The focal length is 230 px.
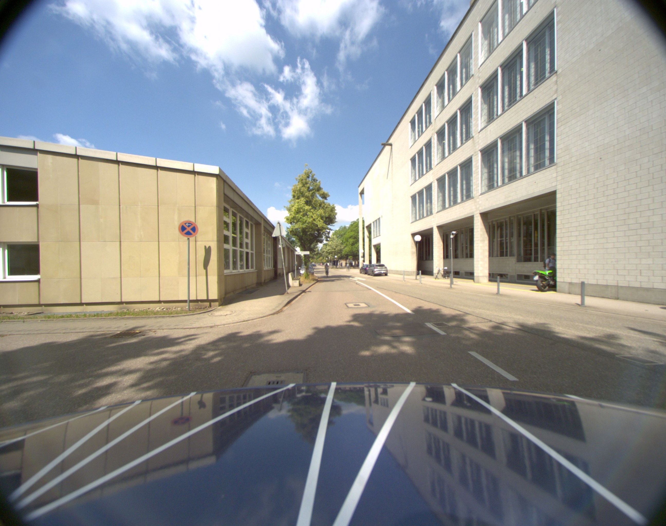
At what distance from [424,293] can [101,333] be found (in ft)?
39.6

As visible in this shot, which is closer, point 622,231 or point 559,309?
point 559,309

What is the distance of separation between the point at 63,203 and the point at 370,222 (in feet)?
132

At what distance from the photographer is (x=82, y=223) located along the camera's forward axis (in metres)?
7.84

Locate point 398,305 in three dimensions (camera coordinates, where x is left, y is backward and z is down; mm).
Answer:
(-2367, -8624, 1476)

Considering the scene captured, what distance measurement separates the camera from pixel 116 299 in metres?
7.98

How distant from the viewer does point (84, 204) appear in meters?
7.84

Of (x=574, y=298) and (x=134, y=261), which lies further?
(x=574, y=298)

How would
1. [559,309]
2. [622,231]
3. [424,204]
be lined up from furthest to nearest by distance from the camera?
[424,204], [622,231], [559,309]

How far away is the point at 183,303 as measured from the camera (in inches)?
323

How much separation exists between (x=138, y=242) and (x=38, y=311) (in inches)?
154

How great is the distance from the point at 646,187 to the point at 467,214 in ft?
29.6

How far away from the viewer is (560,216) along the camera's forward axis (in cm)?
1049

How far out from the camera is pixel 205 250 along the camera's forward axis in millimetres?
8255

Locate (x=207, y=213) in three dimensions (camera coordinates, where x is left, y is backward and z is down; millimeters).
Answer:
(4479, -8258, -1851)

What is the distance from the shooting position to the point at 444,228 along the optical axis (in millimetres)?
23110

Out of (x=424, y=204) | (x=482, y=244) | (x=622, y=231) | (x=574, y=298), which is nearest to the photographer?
(x=622, y=231)

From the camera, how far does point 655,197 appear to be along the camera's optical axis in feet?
25.0

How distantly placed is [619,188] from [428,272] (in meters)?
19.5

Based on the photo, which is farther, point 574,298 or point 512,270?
point 512,270

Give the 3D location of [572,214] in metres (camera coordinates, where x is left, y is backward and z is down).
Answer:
(-10.21, -10.04, -2.20)

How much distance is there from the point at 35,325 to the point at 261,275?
32.7 feet

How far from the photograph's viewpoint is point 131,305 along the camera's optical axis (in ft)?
26.5
